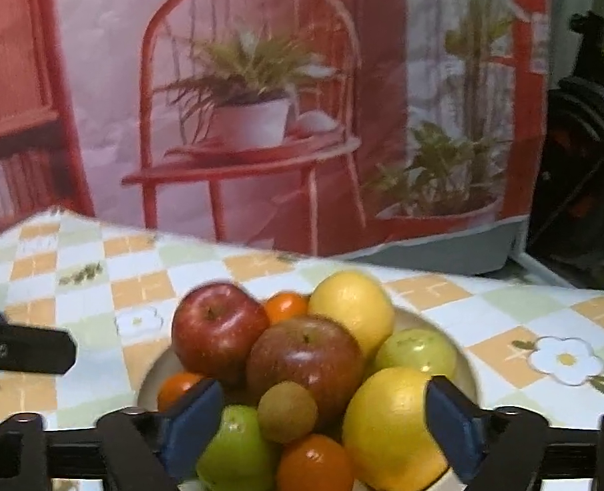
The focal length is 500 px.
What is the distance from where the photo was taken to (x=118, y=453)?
7.7 cm

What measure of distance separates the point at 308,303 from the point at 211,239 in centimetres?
66.7

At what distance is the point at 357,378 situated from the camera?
24.6 centimetres

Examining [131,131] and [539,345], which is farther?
[131,131]

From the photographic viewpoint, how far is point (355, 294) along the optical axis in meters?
0.30

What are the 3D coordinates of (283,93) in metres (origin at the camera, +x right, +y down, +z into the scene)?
(-0.035, -0.279, 0.892)

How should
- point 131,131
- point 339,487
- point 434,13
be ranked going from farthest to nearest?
point 434,13
point 131,131
point 339,487

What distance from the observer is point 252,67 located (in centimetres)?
85.2

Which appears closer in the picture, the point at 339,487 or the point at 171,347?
the point at 339,487

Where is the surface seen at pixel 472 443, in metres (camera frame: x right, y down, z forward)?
(0.034, 0.039, 0.089)

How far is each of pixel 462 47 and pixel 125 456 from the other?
1.07 metres

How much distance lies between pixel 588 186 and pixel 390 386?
3.685 feet

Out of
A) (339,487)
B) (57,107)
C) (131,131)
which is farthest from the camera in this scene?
(131,131)

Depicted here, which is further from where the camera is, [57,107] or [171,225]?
[171,225]

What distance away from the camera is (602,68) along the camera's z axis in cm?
98.3

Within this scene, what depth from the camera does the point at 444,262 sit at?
1189mm

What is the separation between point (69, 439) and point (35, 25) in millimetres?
830

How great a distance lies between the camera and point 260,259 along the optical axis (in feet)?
1.56

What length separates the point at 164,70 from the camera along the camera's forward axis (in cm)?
80.2

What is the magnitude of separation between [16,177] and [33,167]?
0.124ft

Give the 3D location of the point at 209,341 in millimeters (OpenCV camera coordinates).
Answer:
(-52, 54, 274)

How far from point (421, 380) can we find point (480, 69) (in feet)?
3.15

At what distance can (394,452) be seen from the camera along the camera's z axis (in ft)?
0.67
